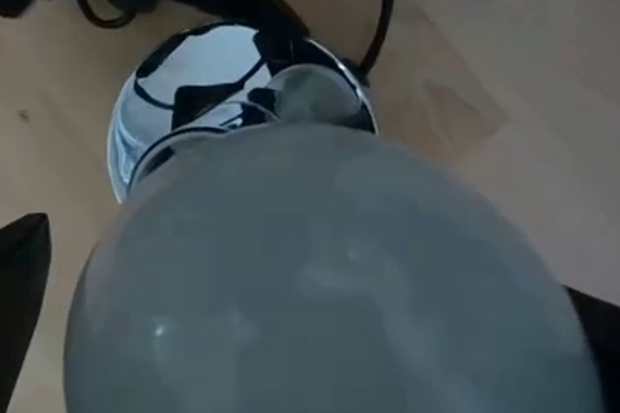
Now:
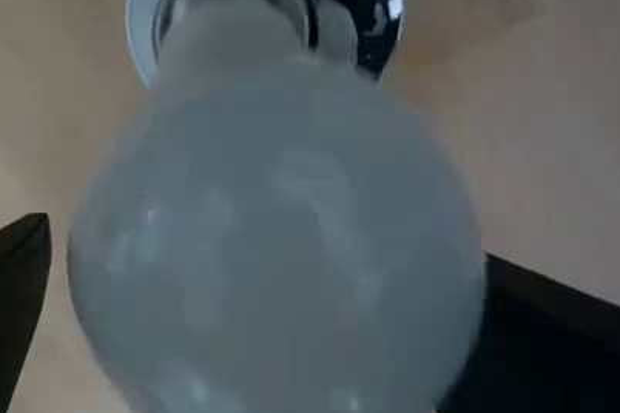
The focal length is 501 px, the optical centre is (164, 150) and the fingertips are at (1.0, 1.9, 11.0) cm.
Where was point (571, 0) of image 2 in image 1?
[544, 111]
